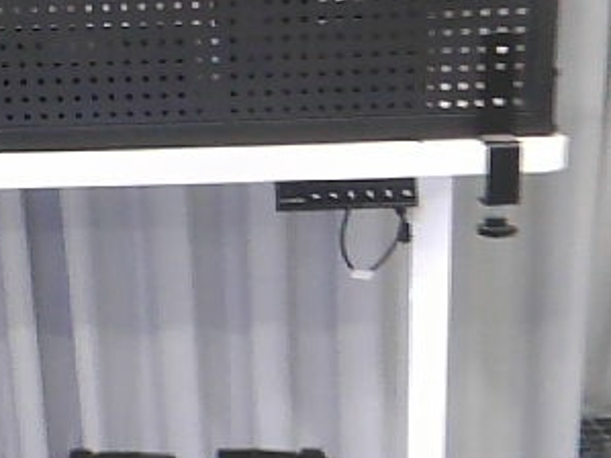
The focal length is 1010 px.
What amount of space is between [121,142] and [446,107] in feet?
0.980

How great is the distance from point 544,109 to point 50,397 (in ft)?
3.629

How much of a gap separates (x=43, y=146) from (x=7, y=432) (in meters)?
0.997

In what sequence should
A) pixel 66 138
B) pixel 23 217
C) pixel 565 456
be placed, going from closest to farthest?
1. pixel 66 138
2. pixel 23 217
3. pixel 565 456

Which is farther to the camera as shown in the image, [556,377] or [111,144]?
[556,377]

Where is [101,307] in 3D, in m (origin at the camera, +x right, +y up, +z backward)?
(-0.346, -0.134, -1.687)

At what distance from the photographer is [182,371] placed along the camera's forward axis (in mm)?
1716

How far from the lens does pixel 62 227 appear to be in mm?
1656

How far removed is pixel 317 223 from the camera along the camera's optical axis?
1.671 metres

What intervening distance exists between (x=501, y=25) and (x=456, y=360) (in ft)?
2.949

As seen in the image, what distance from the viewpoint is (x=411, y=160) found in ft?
3.035

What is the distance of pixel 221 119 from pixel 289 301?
32.34 inches

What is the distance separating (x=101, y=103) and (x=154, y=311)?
0.832 m

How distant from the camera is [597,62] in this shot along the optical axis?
160.7 centimetres

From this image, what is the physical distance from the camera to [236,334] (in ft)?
5.702

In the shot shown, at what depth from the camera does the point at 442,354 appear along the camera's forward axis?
4.120ft

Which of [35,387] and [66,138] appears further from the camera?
[35,387]

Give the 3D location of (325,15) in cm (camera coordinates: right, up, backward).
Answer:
(1.7, 19.0, -91.2)

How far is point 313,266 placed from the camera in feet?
5.598

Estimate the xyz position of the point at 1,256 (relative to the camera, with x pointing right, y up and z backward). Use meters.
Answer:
(-0.504, -0.045, -1.637)

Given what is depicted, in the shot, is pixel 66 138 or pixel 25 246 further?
pixel 25 246

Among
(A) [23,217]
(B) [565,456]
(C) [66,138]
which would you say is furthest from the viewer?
(B) [565,456]

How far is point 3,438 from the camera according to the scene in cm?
176.7
